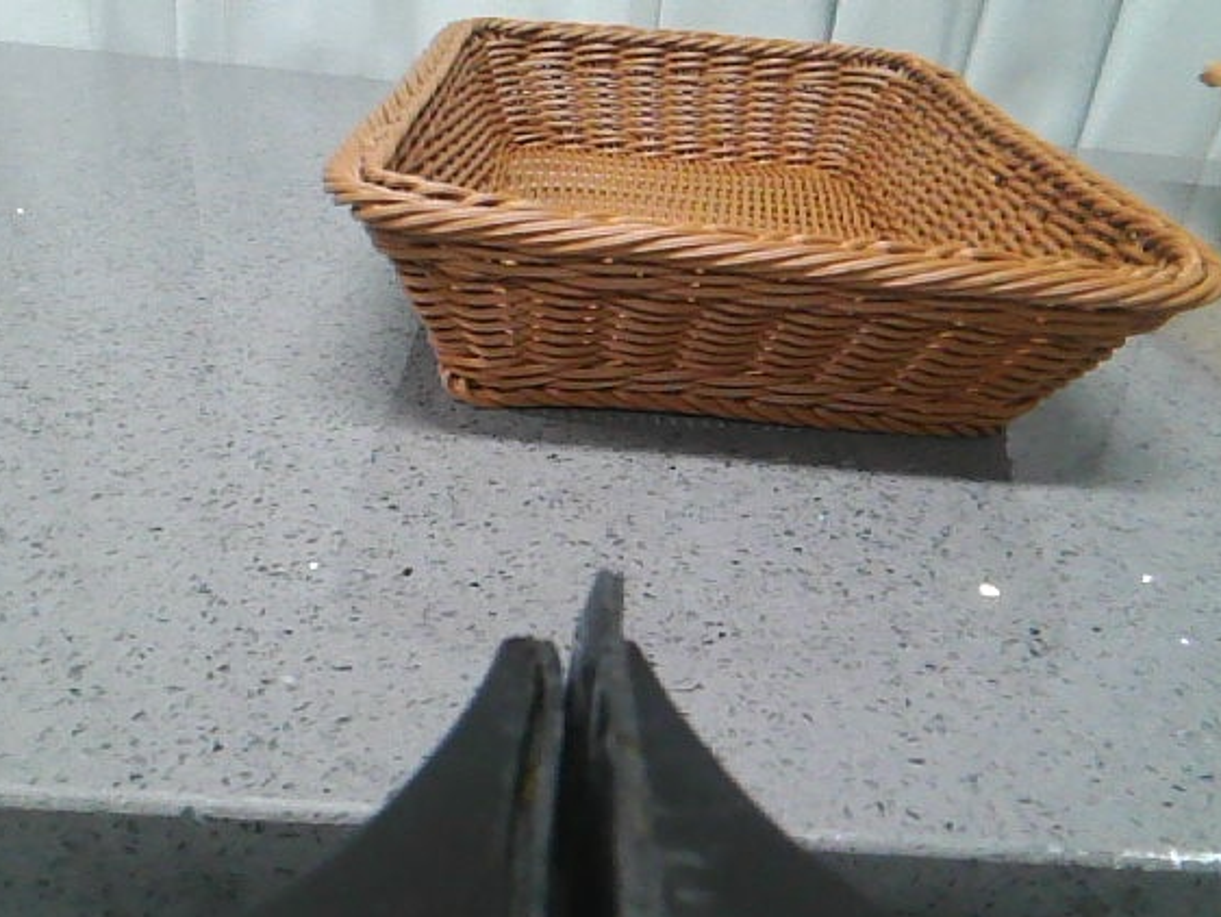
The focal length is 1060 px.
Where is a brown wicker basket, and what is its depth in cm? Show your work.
Position in the image: (752, 242)
Edges: (338, 203), (1216, 256)
Apparent size = √((1216 − 338)² + (256 − 203)²) = 880 px
Physical size ≈ 23.0 cm
Distance from the camera = focal length × physical size ÷ apparent size = 1060 × 23.0 ÷ 880 = 27.7 cm
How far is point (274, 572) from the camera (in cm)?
23.8
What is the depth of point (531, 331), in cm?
29.0
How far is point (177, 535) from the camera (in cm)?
24.7
